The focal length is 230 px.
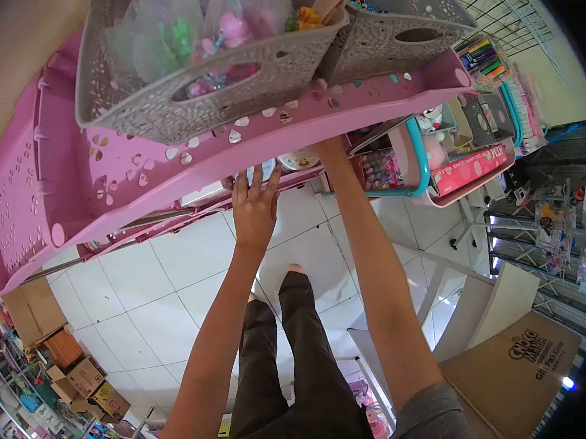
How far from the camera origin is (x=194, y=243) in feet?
4.04

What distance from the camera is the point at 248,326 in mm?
848

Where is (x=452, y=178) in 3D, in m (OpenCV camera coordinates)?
(0.280, -0.068, 0.315)

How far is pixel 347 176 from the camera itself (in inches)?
10.21

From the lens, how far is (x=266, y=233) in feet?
1.08

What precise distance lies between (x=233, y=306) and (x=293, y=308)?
0.59 metres

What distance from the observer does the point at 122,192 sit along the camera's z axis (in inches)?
4.86

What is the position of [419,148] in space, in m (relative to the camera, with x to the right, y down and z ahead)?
(0.177, -0.095, 0.264)

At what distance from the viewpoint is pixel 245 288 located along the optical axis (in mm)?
301

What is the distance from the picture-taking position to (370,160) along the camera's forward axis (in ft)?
1.85

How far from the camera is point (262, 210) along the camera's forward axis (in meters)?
0.33

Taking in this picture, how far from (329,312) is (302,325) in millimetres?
254

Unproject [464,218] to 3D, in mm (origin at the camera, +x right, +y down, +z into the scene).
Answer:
(1022, 3, 1052)

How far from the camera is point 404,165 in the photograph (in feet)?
1.09
